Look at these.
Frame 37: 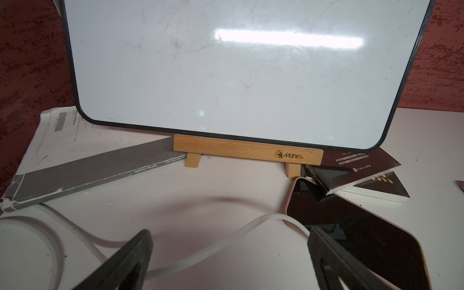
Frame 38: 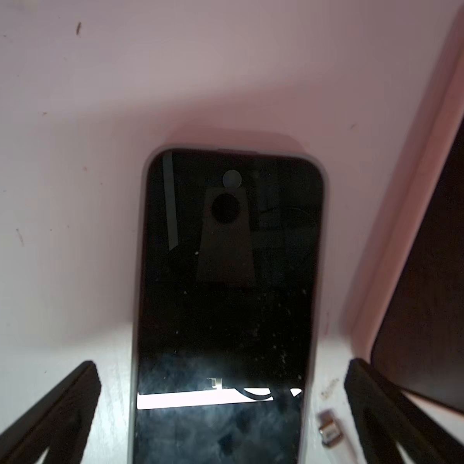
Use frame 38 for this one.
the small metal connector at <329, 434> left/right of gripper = Right
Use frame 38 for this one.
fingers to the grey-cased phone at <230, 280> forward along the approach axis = 2.6 centimeters
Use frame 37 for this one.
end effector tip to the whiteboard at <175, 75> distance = 18.1 centimeters
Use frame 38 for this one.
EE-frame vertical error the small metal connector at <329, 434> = Down: 4.5 centimeters
